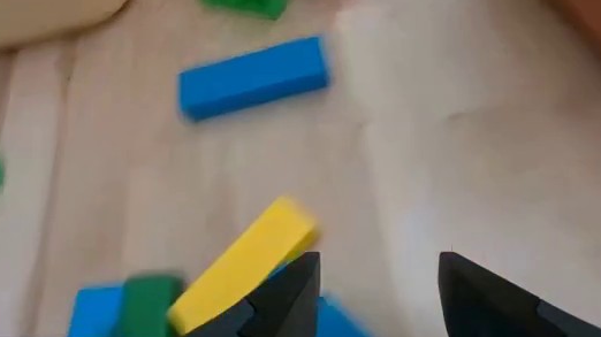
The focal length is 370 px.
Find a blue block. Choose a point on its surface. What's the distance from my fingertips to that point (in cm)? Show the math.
Where the fingertips would meet: pixel (380, 265), depth ≈ 10.9 cm
Blue block: pixel (276, 73), depth ≈ 21.5 cm
Ahead = object depth - fingertip depth = 21.5 - 10.9 = 10.6 cm
Right of the fingertips ≈ -5.0 cm
Down from the fingertips ≈ -9.3 cm
Straight-line distance = √(ahead² + right² + down²) = √(10.6² + (-5.0)² + (-9.3)²) = 15.0 cm
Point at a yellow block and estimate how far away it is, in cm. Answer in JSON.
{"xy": [279, 236], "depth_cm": 17.6}
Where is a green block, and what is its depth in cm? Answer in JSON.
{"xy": [151, 292], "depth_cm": 17.5}
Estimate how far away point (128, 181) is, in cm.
21.8
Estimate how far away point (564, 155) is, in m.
0.187
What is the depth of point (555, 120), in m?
0.195
